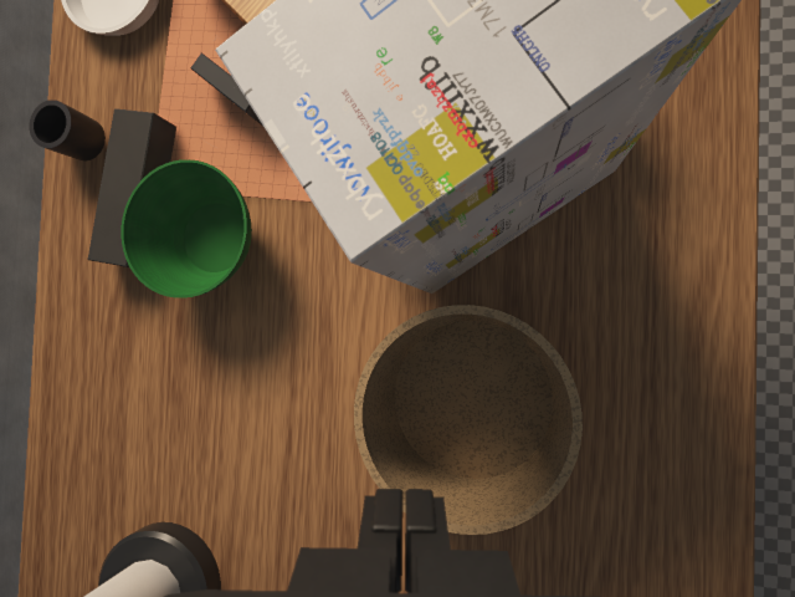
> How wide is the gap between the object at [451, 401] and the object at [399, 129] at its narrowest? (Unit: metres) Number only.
0.015
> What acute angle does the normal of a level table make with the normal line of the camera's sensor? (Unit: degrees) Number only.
12
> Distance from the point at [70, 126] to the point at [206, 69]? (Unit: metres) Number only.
0.114
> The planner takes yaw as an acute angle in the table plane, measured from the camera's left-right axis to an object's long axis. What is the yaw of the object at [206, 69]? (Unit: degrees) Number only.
39
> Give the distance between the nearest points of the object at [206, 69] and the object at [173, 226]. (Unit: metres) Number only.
0.048
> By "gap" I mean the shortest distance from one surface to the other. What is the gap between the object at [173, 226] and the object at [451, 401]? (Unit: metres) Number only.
0.114
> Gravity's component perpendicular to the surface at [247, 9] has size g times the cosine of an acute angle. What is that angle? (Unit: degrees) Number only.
1
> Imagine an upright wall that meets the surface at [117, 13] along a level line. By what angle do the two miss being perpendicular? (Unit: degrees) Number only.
0
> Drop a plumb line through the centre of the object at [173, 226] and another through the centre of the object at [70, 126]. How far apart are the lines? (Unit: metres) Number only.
0.148
